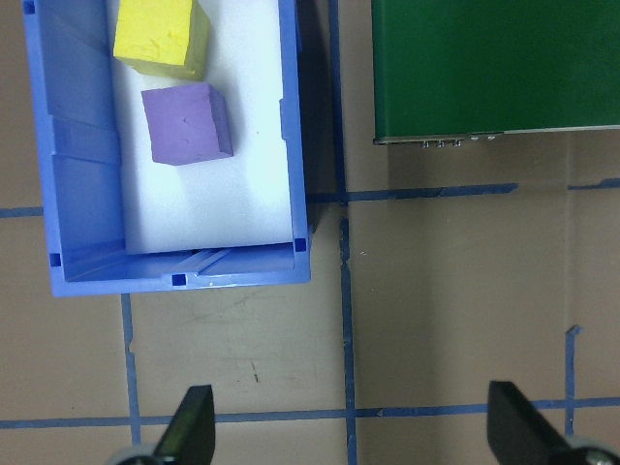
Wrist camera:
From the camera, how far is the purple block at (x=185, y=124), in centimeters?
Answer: 37.9 cm
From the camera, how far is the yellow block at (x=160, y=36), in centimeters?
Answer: 37.4 cm
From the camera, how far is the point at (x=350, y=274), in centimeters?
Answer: 48.1 cm
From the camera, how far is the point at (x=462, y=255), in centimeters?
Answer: 47.6 cm
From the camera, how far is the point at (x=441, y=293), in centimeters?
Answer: 48.0 cm
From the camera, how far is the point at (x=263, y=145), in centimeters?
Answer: 44.0 cm
